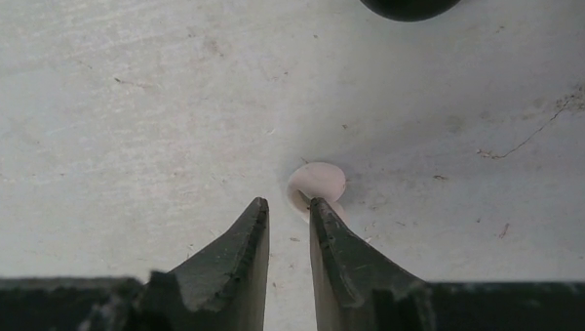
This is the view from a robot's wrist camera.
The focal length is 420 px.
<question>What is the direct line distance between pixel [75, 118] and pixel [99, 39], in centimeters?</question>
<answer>3.2 cm</answer>
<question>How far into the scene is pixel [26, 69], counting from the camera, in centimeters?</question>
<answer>14.7 cm</answer>
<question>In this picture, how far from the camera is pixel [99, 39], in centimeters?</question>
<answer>14.1 cm</answer>
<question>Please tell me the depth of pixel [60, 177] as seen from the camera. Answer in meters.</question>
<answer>0.165 m</answer>
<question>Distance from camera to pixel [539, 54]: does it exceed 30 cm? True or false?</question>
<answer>false</answer>
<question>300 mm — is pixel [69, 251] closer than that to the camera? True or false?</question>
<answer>true</answer>
